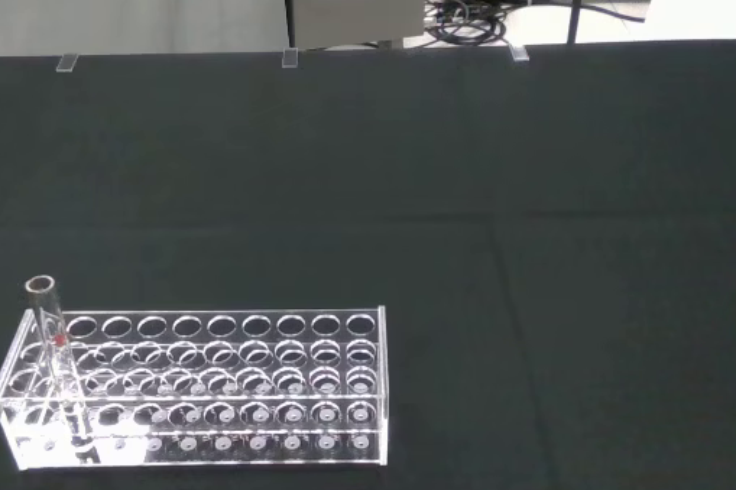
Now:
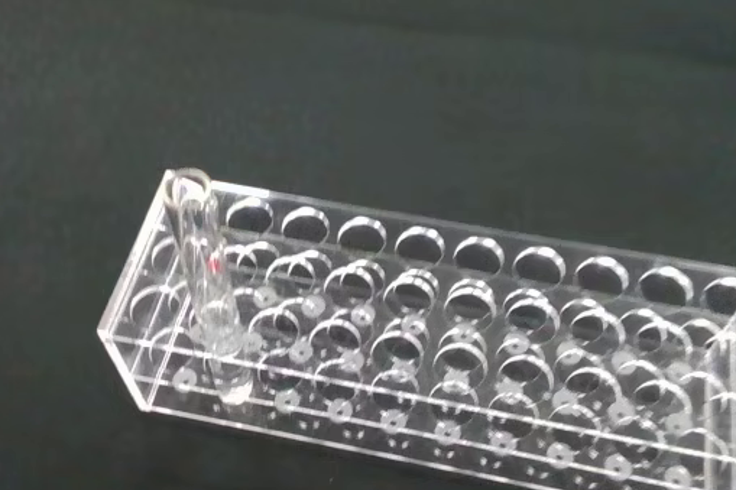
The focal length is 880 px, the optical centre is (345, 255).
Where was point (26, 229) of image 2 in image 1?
out of view
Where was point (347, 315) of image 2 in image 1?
[153, 385]
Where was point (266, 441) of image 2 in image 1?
[109, 471]
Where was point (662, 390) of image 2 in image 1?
[346, 392]
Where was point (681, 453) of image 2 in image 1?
[359, 422]
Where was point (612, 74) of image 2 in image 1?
[316, 237]
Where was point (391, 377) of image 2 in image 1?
[183, 413]
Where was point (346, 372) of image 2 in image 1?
[154, 415]
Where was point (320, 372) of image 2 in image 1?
[137, 418]
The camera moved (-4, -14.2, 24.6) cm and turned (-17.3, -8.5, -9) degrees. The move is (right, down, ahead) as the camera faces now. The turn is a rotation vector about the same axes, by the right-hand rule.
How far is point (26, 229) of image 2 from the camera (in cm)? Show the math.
In image 1: out of view, so can't triangulate
Depth ≈ 45.2 cm
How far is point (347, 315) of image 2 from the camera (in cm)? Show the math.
In image 1: (153, 385)
Lens distortion: small
With the camera's turn undone = (153, 385) rotated by (17.3, 8.5, 9) degrees = (289, 97)
Shift in y = 97 - 315 = -218 px
Pixels from centre = 97 - 255 = -158 px
Depth = (focal length · move down - pixels from centre · move ahead) / shift = (880 · (-14.2) - (-158) · 24.6) / (-218) = (-12496 - (-3886.8)) / (-218) = -8609.2 / (-218) = 39.5 cm
